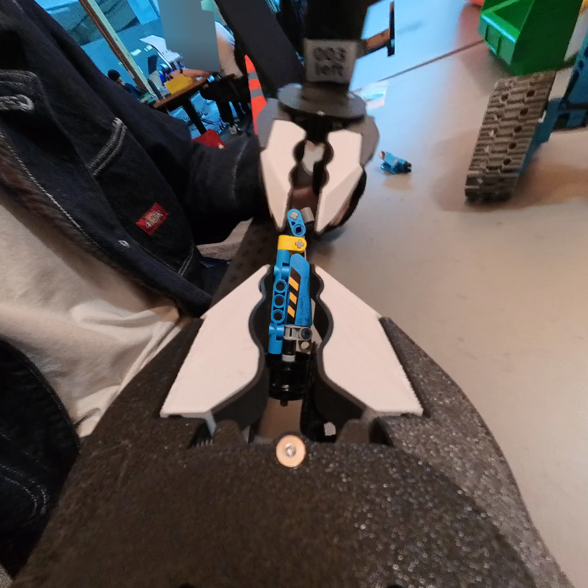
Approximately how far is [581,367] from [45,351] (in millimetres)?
433

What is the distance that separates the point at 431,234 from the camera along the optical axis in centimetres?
24.9

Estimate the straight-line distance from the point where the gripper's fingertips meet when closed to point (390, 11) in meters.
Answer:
1.45

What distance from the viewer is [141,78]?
394.8 cm

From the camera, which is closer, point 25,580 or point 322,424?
point 25,580

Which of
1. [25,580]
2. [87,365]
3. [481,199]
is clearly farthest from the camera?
[87,365]

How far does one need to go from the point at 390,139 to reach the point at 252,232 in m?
0.27

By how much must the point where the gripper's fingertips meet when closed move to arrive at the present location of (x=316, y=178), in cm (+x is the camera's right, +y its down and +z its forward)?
(2.0, -8.3, 5.8)

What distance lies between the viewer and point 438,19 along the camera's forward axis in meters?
0.68

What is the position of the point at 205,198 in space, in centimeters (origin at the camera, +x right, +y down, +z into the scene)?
(-14.0, -15.0, 38.9)

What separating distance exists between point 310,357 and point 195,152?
409 mm

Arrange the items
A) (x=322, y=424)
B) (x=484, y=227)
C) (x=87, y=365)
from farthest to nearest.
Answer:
(x=87, y=365), (x=484, y=227), (x=322, y=424)

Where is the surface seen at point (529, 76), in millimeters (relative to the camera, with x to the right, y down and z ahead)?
(192, -177, 201)

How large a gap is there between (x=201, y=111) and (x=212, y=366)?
16.277 ft

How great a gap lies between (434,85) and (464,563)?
63.3 centimetres

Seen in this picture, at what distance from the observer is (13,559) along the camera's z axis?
211 millimetres

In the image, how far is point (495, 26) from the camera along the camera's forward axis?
38.0 cm

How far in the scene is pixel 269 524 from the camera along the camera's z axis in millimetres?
42

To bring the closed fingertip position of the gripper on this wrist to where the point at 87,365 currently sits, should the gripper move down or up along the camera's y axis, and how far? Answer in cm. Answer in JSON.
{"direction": "down", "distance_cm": 9.7}

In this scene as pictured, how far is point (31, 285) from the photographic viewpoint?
24.3 cm

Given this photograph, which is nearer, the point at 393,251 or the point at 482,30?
the point at 393,251

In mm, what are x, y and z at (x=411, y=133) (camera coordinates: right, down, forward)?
(180, -247, 380)

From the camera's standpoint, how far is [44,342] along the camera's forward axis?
24.6 centimetres

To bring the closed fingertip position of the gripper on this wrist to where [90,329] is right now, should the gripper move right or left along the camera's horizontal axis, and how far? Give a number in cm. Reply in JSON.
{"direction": "left", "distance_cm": 23.3}

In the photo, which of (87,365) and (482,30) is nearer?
(87,365)

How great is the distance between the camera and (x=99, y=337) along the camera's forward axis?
0.951 ft

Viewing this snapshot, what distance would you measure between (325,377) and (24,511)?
31.0cm
